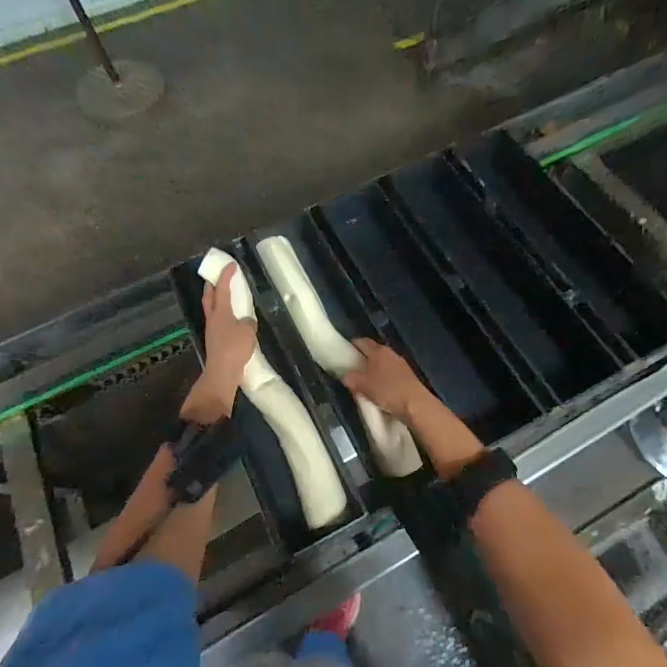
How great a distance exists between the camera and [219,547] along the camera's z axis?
36.9cm

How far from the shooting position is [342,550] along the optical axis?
409 millimetres

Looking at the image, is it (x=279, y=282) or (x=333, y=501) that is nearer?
(x=333, y=501)

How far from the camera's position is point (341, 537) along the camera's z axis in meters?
0.41

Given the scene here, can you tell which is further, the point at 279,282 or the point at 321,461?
the point at 279,282

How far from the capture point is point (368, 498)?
1.367 feet

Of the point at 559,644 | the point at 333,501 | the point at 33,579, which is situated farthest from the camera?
the point at 33,579

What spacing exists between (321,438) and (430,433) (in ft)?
0.47

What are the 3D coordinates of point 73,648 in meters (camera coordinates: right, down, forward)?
(-0.155, 0.187, 0.242)

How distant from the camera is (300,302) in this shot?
516 mm

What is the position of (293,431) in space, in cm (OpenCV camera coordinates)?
(-4.4, 10.8, 45.2)

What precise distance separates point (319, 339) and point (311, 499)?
18.1cm

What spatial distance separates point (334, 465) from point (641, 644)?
0.28 meters

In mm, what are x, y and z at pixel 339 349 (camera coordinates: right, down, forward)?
(7, 19, 491)

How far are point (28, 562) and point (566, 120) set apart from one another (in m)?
1.07

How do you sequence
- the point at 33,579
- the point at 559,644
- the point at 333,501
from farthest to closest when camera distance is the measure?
the point at 33,579 → the point at 333,501 → the point at 559,644

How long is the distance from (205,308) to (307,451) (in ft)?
0.70

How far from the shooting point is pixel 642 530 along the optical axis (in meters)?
0.59

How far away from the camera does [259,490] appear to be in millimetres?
415

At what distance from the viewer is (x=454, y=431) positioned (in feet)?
1.14

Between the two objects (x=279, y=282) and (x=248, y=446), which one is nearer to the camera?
(x=248, y=446)

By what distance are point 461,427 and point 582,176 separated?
64.0cm

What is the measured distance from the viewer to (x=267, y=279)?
0.53 m
